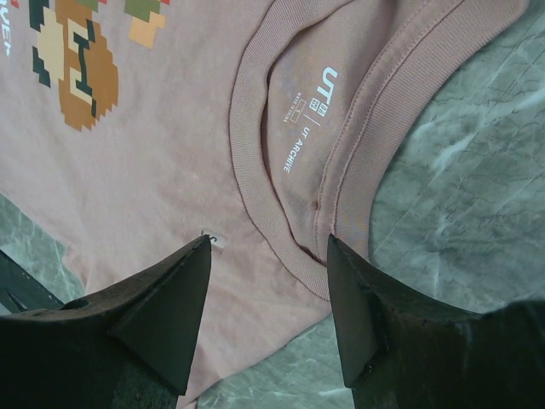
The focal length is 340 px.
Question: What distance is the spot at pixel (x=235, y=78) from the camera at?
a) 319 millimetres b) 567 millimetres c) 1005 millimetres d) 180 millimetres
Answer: d) 180 millimetres

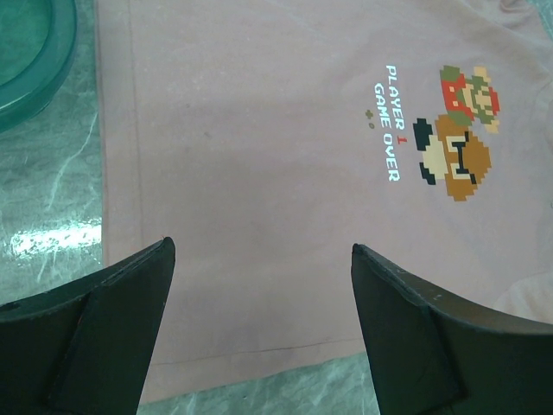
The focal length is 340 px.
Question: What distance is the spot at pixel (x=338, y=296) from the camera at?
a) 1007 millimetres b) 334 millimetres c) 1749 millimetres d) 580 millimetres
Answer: b) 334 millimetres

